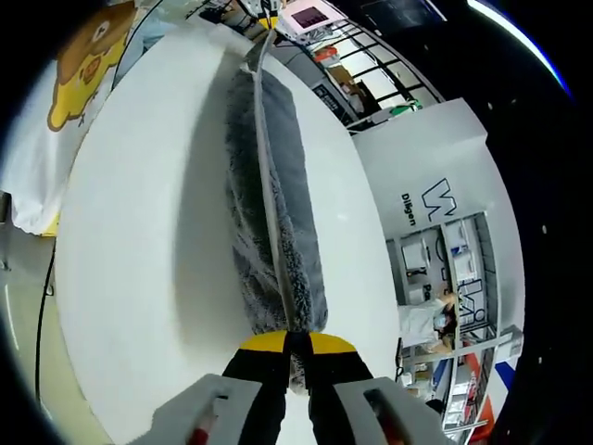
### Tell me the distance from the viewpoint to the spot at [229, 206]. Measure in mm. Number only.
247

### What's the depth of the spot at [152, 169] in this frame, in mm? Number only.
167

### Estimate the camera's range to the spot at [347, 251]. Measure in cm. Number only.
52.3

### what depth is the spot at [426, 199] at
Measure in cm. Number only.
209.4

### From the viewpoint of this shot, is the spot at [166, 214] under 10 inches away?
yes

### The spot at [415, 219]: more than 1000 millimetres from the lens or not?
yes

